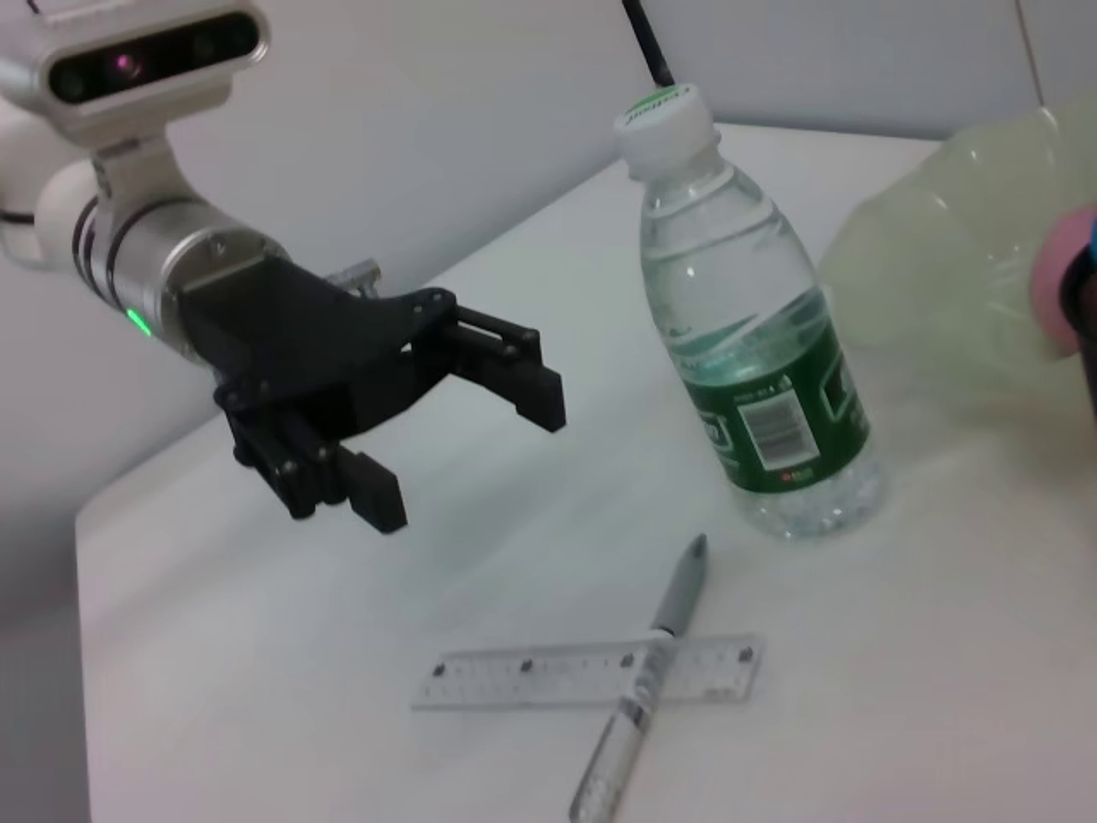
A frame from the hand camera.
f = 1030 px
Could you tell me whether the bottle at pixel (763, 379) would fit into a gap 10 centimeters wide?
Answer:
yep
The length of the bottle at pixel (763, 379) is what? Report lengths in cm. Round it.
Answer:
18 centimeters
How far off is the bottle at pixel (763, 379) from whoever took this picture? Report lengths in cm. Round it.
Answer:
36 centimeters
